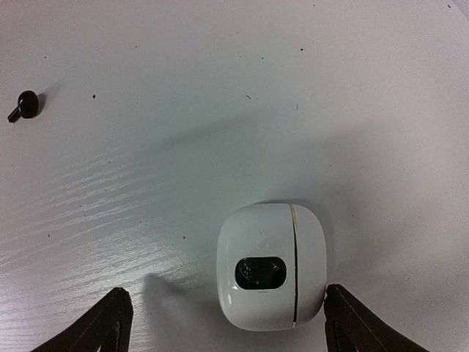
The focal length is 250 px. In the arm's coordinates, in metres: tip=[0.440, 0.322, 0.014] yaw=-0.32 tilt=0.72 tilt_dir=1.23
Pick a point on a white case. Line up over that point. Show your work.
White case: at (272, 274)
Spot straight below the gripper: (227, 305)
Offset right in the picture ≈ 0.016 m
Offset up in the picture ≈ 0.014 m
Picture right, in the arm's axes = (cos(yaw), sin(yaw)) = (cos(-0.32), sin(-0.32)) = (0.949, -0.315)
Picture up, in the arm's axes = (-sin(yaw), cos(yaw)) = (0.315, 0.949)
Move = offset right × picture right + offset up × picture up = 0.016 × (0.949, -0.315) + 0.014 × (0.315, 0.949) = (0.020, 0.008) m
New position = tip + move = (0.440, 0.322) + (0.020, 0.008) = (0.460, 0.330) m
Distance to move = √(0.020² + 0.008²) = 0.022 m
Already lined up (within 0.02 m)? 0.022 ≥ 0.02, so no
